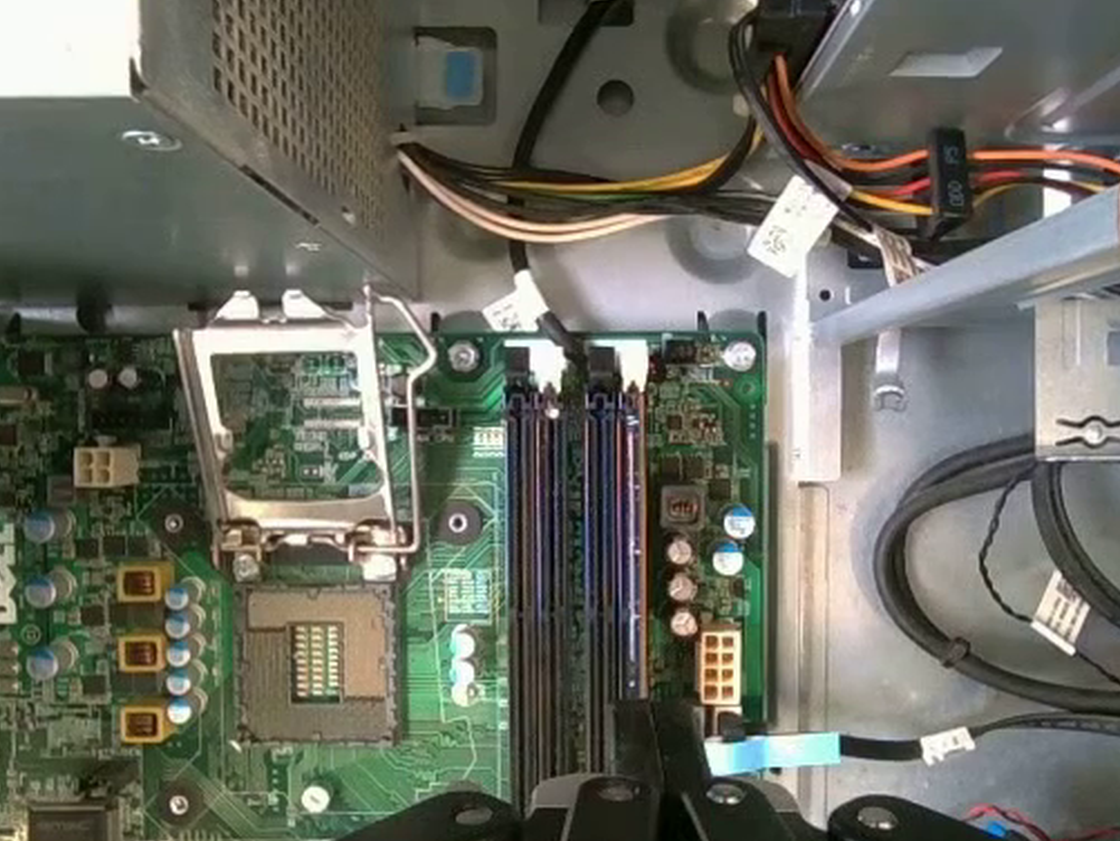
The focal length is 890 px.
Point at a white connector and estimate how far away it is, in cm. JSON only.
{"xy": [718, 663], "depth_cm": 22.3}
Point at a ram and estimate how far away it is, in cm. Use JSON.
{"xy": [629, 558], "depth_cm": 22.1}
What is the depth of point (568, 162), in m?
0.24
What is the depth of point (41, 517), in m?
0.22
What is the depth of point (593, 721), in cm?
22.9
